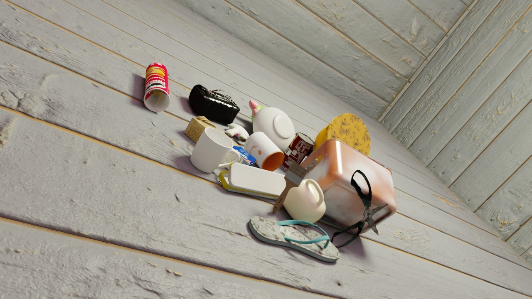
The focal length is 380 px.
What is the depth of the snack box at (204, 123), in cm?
104.6
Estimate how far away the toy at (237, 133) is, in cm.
124.7
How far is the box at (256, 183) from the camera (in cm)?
99.4
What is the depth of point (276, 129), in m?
1.285
